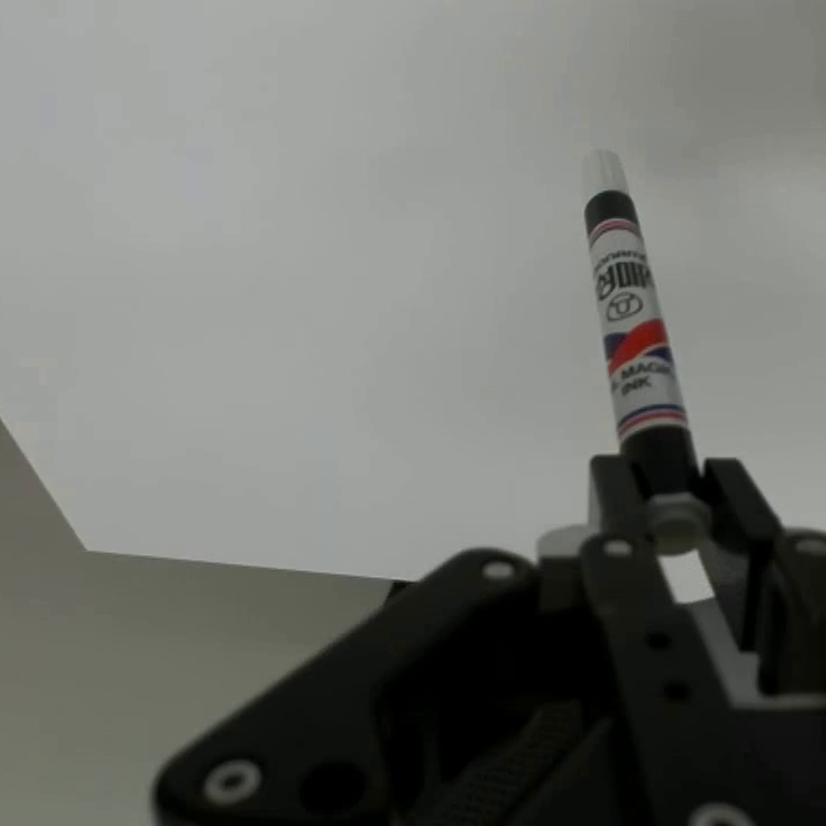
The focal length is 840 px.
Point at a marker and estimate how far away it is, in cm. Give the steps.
Pixel: (651, 420)
Edges: (605, 358), (669, 344)
Size in pixels = sqrt((669 - 605)^2 + (358 - 344)^2) = 66 px
Physical size ≈ 1.5 cm
Distance = focal length * physical size / size in pixels = 840 * 1.5 / 66 = 19.1 cm
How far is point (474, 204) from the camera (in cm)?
41.3
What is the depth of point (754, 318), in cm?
41.7
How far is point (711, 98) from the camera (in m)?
0.356
